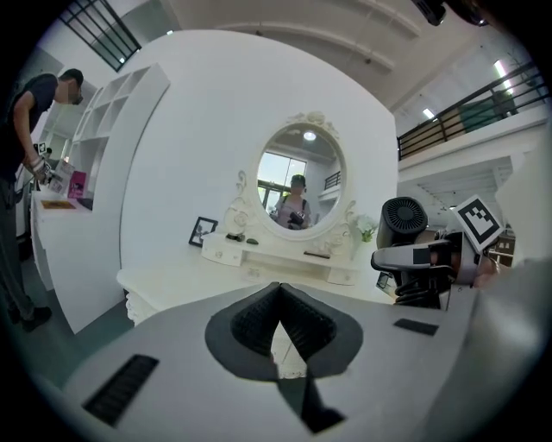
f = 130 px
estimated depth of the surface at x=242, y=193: 60.0 centimeters.
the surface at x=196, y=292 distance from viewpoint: 28.4 centimeters.
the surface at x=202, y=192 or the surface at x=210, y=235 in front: The surface at x=210, y=235.
